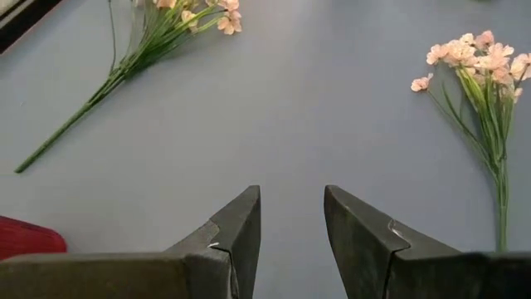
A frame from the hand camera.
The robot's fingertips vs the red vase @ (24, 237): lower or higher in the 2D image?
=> higher
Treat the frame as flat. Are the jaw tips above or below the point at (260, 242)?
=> above
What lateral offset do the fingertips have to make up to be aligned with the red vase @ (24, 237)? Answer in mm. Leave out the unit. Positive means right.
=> -171
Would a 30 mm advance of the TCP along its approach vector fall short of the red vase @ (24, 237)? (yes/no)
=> yes
